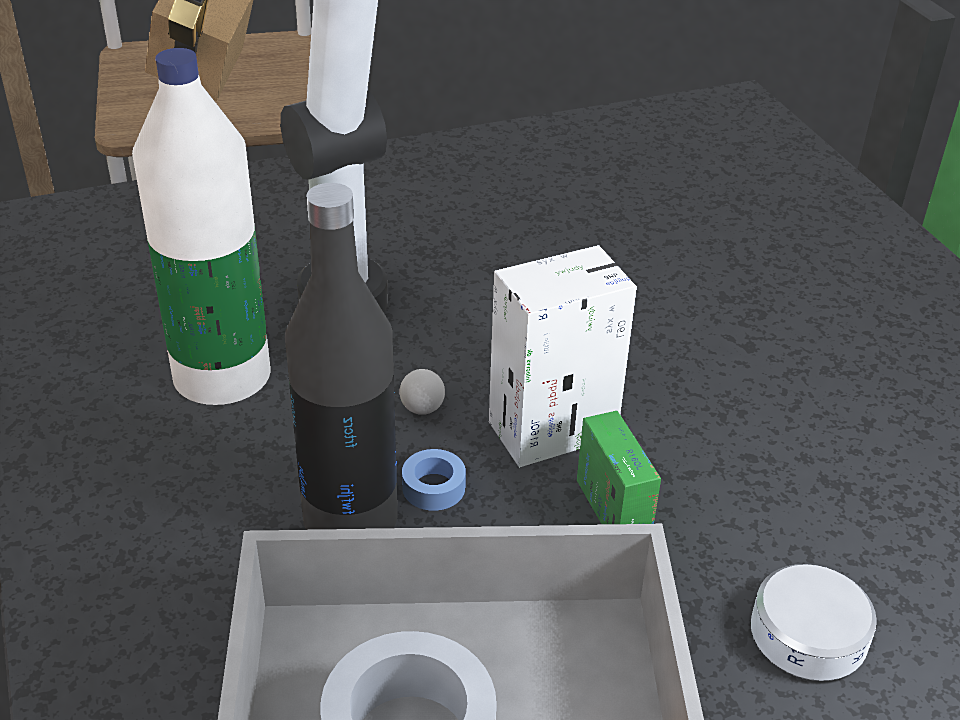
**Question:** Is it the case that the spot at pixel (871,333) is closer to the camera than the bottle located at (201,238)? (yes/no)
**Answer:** no

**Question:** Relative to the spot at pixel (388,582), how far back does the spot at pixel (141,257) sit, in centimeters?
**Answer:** 36 centimeters

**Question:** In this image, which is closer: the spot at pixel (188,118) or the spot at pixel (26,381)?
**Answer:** the spot at pixel (188,118)

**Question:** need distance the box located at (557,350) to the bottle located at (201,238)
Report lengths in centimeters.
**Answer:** 30 centimeters

